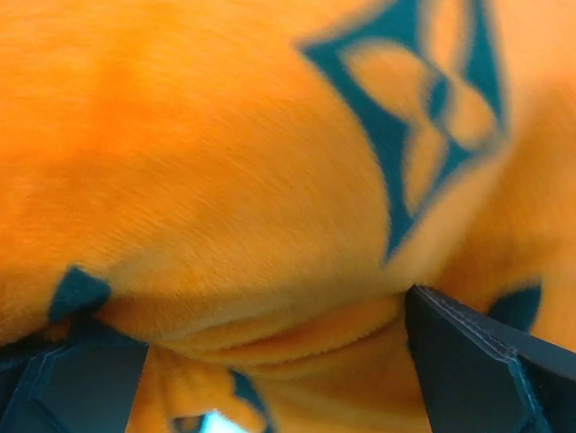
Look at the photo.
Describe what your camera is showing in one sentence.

A close-up, blurry view of soft orange fabric with dark teal shapes on it fills the picture, with dark gripper fingers at the lower left and lower right.

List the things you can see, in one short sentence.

I can see an orange fabric with dark teal patterns and my two dark gripper fingers.

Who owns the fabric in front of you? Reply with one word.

Unknown

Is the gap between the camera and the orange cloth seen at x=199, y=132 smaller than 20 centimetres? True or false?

true

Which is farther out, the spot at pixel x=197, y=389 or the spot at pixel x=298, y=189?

the spot at pixel x=197, y=389

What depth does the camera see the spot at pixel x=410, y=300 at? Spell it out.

fourteen centimetres

